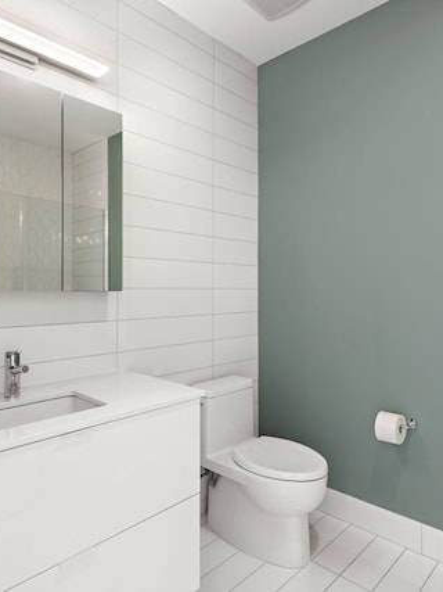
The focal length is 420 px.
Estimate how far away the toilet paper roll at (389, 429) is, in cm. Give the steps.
Edge pixels: (373, 427), (408, 427)
Physical size ≈ 15.5 cm
Size in pixels = 408 - 373 = 35 px
Distance = focal length * physical size / size in pixels = 420 * 15.5 / 35 = 186.0 cm
